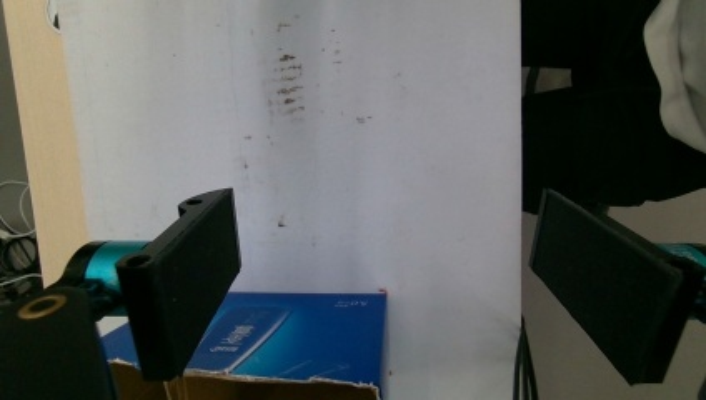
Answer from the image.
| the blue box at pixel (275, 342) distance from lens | 11.8 inches. |
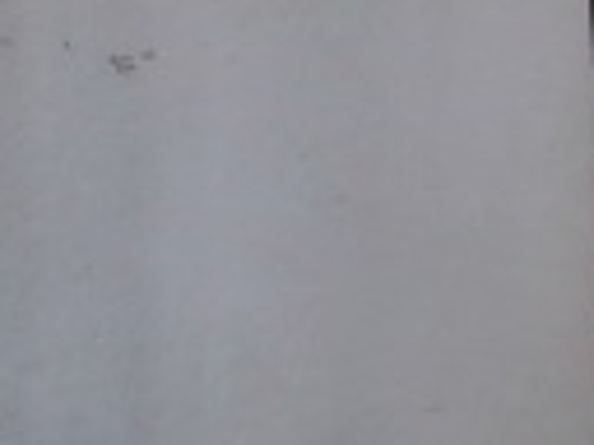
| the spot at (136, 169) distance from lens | 14.0 inches. |
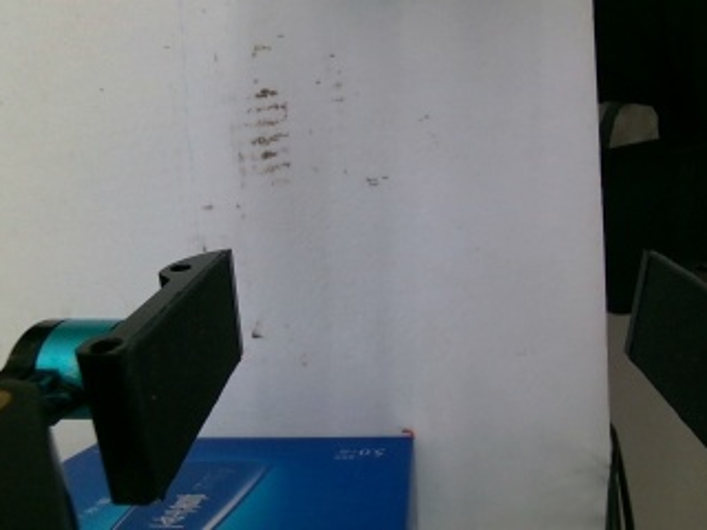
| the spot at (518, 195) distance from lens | 13.2 inches. |
